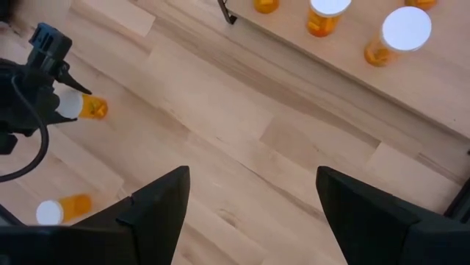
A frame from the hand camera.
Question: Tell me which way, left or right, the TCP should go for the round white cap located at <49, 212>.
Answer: left

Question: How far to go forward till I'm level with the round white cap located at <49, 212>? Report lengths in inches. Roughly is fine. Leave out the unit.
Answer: 8

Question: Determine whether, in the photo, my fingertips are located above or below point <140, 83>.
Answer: below

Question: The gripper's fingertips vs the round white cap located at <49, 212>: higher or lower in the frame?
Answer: higher

